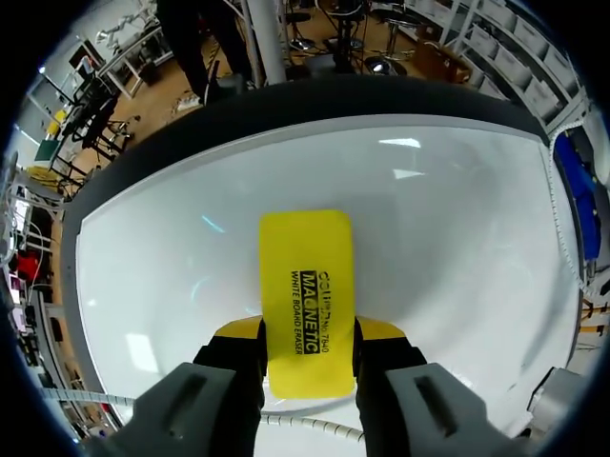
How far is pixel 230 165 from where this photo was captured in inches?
5.86

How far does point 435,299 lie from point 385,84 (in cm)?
22.1

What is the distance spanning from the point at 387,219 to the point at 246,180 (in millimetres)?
108

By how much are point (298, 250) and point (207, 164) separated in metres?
0.122

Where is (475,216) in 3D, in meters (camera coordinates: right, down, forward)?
(0.142, -0.014, 0.129)

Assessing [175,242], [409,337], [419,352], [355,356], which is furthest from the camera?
[175,242]

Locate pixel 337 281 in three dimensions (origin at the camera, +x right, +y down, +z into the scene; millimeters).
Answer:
(13, 23, 91)

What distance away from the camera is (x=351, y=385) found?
8.3 centimetres

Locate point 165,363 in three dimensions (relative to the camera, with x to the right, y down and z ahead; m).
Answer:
(-0.129, 0.116, 0.116)

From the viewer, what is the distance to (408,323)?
0.117m

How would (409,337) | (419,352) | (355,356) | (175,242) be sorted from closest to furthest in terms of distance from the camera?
(419,352)
(355,356)
(409,337)
(175,242)

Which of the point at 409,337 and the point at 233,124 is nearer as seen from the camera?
the point at 409,337

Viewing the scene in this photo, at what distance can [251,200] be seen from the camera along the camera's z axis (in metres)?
0.141

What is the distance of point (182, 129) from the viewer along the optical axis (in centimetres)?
17.1

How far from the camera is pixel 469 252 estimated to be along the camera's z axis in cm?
12.3

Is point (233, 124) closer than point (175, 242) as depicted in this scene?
No

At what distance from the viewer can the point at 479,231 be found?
4.97 inches

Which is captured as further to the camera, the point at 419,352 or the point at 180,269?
the point at 180,269

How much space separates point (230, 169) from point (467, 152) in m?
0.224

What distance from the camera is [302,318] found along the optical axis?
8.9 cm

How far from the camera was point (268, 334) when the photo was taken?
88 mm

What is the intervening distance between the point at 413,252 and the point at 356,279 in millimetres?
45

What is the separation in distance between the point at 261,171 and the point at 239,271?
0.076 m
